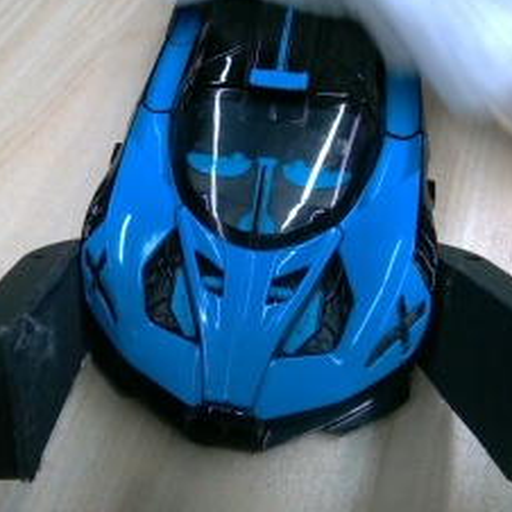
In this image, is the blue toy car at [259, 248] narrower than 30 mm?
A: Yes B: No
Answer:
B
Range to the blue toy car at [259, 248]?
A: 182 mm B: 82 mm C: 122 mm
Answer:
B
